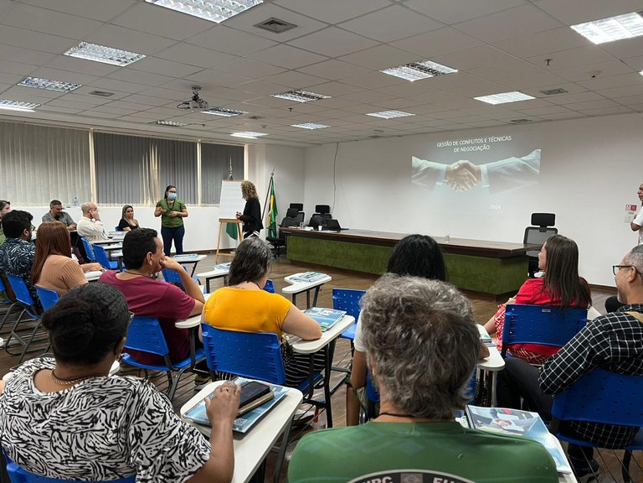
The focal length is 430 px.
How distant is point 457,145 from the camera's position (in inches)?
354

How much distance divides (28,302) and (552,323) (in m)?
3.91

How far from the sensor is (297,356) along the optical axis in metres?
2.39

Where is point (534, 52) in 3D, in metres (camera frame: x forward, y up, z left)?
(4.12, 1.83, -2.06)

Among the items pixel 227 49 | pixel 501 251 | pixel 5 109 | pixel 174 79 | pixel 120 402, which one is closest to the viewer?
pixel 120 402

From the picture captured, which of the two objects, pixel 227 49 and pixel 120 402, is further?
pixel 227 49

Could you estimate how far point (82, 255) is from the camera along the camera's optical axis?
6145 millimetres

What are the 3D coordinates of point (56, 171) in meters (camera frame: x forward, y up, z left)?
(8.84, 1.45, 5.50)

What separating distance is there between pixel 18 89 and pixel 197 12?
401cm

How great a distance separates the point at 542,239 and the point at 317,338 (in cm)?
613

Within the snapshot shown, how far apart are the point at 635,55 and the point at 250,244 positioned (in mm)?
4332

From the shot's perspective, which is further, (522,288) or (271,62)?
(271,62)

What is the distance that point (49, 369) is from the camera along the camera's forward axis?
3.69 feet

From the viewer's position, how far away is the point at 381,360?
87cm

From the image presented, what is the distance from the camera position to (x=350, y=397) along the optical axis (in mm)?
2021

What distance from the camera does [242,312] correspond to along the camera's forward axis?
2088mm

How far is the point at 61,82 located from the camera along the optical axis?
18.3 feet

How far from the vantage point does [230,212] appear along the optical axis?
409 inches

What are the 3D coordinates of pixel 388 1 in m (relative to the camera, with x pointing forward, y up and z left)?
(3.12, 1.76, -0.49)

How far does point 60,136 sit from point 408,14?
8.24m

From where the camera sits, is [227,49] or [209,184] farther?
[209,184]

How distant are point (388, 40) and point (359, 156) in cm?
697

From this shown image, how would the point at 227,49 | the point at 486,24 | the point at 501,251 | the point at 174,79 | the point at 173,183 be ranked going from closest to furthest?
the point at 486,24 → the point at 227,49 → the point at 174,79 → the point at 501,251 → the point at 173,183
